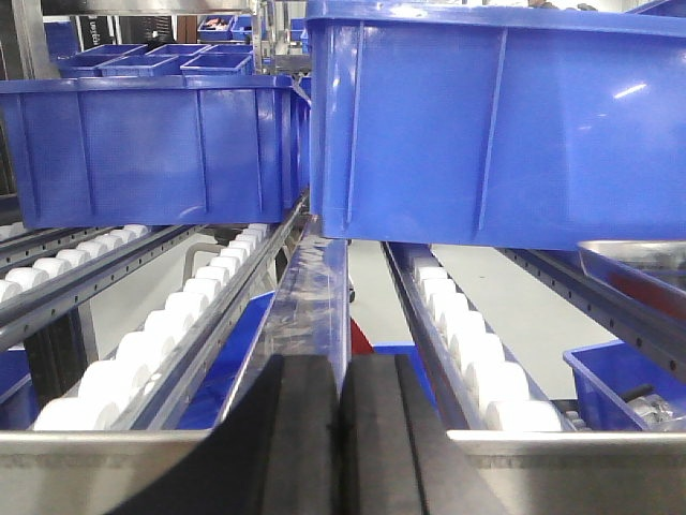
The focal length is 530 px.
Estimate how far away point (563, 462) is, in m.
0.140
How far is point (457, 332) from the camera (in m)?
0.306
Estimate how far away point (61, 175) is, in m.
0.610
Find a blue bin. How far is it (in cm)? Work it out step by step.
Location: (153, 150)
Edges: (145, 77), (148, 223)
Size in pixels = sqrt((148 - 145)**2 + (223 - 77)**2) = 146 px
Real size ~ 16.9 cm
Depth = focal length * real size / size in pixels = 530 * 16.9 / 146 = 61.3 cm
